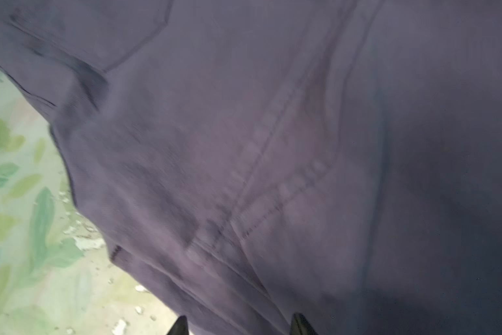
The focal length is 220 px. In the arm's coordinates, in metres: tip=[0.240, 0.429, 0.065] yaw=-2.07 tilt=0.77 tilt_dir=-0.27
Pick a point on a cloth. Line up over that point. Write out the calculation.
Cloth: at (308, 198)
Going straight down, the gripper lands at: (246, 309)
Error right in the image ≈ 0.040 m
Error up in the image ≈ 0.059 m
Image right, in the arm's axes = (cos(yaw), sin(yaw)) = (cos(-2.07), sin(-2.07)) = (-0.479, -0.878)
Image up, in the arm's axes = (-sin(yaw), cos(yaw)) = (0.878, -0.479)
Move = error right × image right + error up × image up = 0.040 × (-0.479, -0.878) + 0.059 × (0.878, -0.479) = (0.033, -0.063) m
Target = tip + move = (0.240, 0.429) + (0.033, -0.063) = (0.273, 0.366) m
Distance to move = √(0.033² + (-0.063)²) = 0.071 m
Lined up already (within 0.02 m)? 0.071 ≥ 0.02, so no
